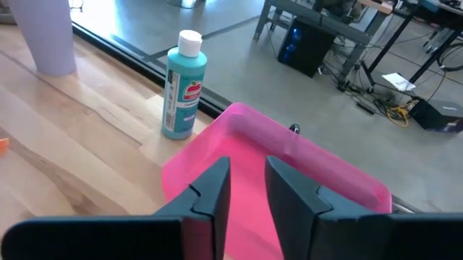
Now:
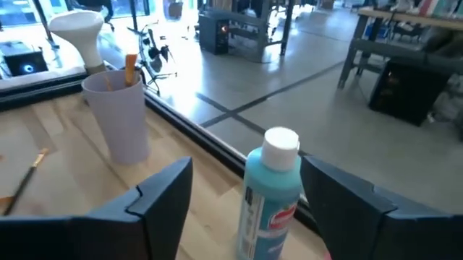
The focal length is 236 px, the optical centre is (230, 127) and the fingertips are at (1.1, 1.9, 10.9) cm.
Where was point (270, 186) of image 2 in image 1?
[184, 67]
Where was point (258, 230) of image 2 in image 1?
[177, 102]
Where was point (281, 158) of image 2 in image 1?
[190, 47]
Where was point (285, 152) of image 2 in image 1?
[193, 42]
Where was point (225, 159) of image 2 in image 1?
[149, 73]
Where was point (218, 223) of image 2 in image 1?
[148, 115]
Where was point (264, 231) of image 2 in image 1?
[181, 102]
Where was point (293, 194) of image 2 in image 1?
[199, 72]
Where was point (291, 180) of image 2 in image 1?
[198, 62]
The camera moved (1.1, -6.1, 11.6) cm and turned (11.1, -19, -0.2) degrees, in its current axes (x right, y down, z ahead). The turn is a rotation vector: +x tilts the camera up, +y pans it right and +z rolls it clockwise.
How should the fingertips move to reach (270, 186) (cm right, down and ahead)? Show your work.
Match in image 1: (184, 67)
Lens distortion: small
Corrected for the turn = (184, 67) rotated by (-11.1, 19, 0.2) degrees = (264, 115)
Parallax in y = 115 - 186 = -71 px
Pixels from centre = 115 - 127 = -12 px
Depth = (focal length * move down - pixels from centre * move ahead) / parallax = (236 * (-6.1) - (-12) * 11.6) / (-71) = (-1439.6 - (-139.2)) / (-71) = -1300.4 / (-71) = 18.3 cm
Right of the camera = (x - centre x) * depth / focal length = (270 - 230) * 18.3 / 236 = 3.1 cm
Down from the camera = (y - centre y) * depth / focal length = (186 - 127) * 18.3 / 236 = 4.6 cm
From the fingertips = (right, down, depth) - fingertips = (3.1, 4.6, 18.3) - (1.1, 1.9, 10.9) = (2.0, 2.7, 7.4) cm
Between the fingers? no
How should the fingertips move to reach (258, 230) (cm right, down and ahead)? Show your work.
Match in image 1: (177, 102)
Lens distortion: small
Corrected for the turn = (177, 102) rotated by (-11.1, 19, 0.2) degrees = (257, 148)
Parallax in y = 148 - 230 = -82 px
Pixels from centre = 148 - 127 = 21 px
Depth = (focal length * move down - pixels from centre * move ahead) / parallax = (236 * (-6.1) - 21 * 11.6) / (-82) = (-1439.6 - 243.6) / (-82) = -1683.2 / (-82) = 20.5 cm
Right of the camera ~ 2.5 cm
Down from the camera ~ 9.1 cm
From the fingertips = (right, down, depth) - fingertips = (2.5, 9.1, 20.5) - (1.1, 1.9, 10.9) = (1.4, 7.2, 9.6) cm
Between the fingers? no
